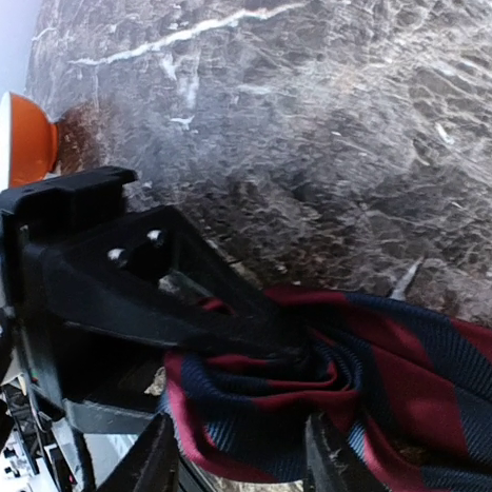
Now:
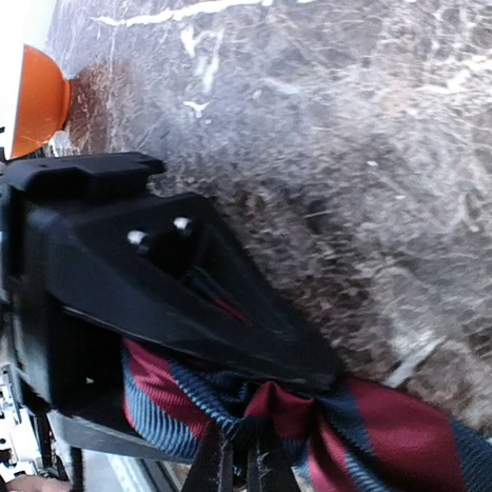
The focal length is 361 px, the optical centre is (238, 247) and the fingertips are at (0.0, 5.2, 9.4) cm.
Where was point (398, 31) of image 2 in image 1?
[342, 28]
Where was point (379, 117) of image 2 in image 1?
[337, 97]
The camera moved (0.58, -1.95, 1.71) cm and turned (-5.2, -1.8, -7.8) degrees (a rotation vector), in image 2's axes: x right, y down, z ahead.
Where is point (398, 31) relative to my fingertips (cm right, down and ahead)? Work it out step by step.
Same point in image 1: (342, 28)
Lens distortion: noticeable, but triangulation still works here
Corrected for the turn = (342, 28) rotated by (5.2, 1.8, 7.8) degrees = (394, -4)
Parallax in y = -4 - 31 = -35 px
Pixels from centre = -4 - 247 = -251 px
Depth = (focal length · move down - pixels from centre · move ahead) / parallax = (361 · (-1.95) - (-251) · 1.71) / (-35) = (-703.95 - (-429.21)) / (-35) = -274.74 / (-35) = 7.8 cm
Right of the camera ≈ 4.3 cm
Down from the camera ≈ -5.8 cm
From the fingertips = (right, down, depth) - fingertips = (4.3, -5.8, 7.8) - (0.0, 5.2, 9.4) = (4.3, -11.0, -1.6) cm
Between the fingers? no
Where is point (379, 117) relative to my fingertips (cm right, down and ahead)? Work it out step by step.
Same point in image 1: (337, 97)
Lens distortion: too large to triangulate
Depth by eye ≈ 8.3 cm
Right of the camera ≈ 3.6 cm
Down from the camera ≈ -3.3 cm
From the fingertips = (right, down, depth) - fingertips = (3.6, -3.3, 8.3) - (0.0, 5.2, 9.4) = (3.6, -8.5, -1.1) cm
Between the fingers? no
